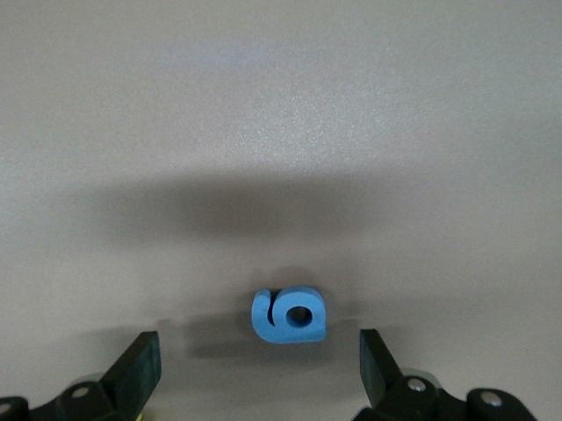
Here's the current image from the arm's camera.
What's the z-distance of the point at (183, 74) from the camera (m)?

Close to 0.145 m.

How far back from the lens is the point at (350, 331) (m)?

0.163 m.

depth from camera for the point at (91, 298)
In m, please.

Approximately 0.159 m.

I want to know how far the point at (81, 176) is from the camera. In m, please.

It's about 0.151 m away.

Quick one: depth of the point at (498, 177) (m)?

About 0.153 m.

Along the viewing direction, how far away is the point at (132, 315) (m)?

It's about 0.161 m away.

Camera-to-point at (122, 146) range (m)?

It's 0.149 m away.

